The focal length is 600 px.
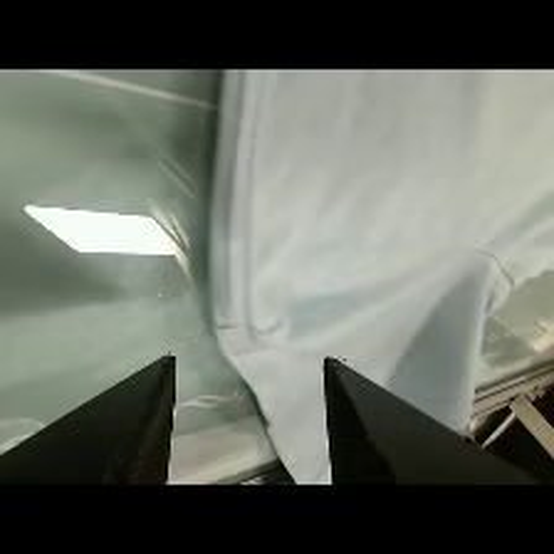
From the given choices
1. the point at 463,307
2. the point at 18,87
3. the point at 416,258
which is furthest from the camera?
the point at 463,307

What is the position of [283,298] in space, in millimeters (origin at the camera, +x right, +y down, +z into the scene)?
(10, 4, 235)

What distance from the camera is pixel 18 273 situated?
152 millimetres

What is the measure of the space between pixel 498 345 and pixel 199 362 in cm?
32.4

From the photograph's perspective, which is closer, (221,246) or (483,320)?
(221,246)

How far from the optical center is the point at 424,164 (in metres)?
0.233

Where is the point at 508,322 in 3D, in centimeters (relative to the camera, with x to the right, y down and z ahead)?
(18.9, 2.7, 44.8)

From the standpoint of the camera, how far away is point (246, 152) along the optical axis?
17.1cm

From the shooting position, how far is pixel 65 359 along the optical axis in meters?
0.182

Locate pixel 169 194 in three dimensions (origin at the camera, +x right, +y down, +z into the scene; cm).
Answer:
(-2.5, -2.6, 16.5)

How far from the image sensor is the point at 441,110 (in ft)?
0.711

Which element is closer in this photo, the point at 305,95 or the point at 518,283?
the point at 305,95

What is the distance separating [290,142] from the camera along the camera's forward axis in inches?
7.08

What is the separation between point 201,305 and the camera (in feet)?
0.676

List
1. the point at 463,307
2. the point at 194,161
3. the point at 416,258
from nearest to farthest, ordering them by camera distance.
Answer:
the point at 194,161 < the point at 416,258 < the point at 463,307

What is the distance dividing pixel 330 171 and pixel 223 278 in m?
0.051

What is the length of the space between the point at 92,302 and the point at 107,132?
54 mm

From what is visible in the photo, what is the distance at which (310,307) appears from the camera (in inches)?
10.06

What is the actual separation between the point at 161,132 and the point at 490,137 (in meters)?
0.161

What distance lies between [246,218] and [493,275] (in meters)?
0.225

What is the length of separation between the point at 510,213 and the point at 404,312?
0.078 metres

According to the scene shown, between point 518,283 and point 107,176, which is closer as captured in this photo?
point 107,176

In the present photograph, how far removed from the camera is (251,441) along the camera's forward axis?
0.304m
